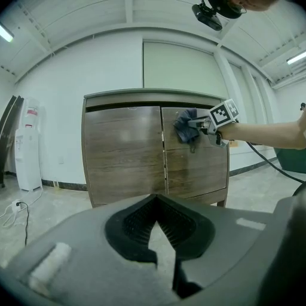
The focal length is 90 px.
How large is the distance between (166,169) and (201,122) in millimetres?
242

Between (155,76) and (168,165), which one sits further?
(155,76)

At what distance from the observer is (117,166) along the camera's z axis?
1.218ft

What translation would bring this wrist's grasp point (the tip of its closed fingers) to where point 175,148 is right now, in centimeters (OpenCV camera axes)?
(9.5, -7.1, 28.3)

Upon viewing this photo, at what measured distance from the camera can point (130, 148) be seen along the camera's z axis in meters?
0.375

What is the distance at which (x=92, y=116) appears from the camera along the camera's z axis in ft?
1.145

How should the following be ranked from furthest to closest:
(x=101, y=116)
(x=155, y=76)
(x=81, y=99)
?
(x=155, y=76), (x=81, y=99), (x=101, y=116)

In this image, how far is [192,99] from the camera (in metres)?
0.390

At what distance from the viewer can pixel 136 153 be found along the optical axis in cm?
37.9

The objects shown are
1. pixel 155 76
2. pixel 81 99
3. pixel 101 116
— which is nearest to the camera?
pixel 101 116

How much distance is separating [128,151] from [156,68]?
1.476 meters

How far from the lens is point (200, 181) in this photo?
407 millimetres

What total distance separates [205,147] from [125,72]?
47.67 inches

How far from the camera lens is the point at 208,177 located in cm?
41.0

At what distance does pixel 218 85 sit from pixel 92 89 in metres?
1.954

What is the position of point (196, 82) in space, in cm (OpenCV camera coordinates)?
(68.8, -112.3, 111.7)

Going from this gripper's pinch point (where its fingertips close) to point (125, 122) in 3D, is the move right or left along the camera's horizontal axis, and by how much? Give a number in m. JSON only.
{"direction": "left", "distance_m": 0.126}

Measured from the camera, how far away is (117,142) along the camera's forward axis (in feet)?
1.206

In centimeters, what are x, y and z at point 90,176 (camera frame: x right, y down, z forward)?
(-28.6, 11.0, 35.9)

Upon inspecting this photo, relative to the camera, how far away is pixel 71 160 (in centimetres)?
83.0

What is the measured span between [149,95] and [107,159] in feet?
1.126

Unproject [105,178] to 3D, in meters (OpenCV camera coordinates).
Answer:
(-0.212, 0.114, 0.367)

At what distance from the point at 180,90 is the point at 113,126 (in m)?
0.356

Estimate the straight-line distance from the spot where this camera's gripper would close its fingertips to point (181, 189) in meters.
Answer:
0.338

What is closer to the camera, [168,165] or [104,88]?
[168,165]

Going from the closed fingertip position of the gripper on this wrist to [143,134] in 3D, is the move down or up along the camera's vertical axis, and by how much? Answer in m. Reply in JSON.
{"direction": "up", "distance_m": 0.130}

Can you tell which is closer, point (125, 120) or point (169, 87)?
point (125, 120)
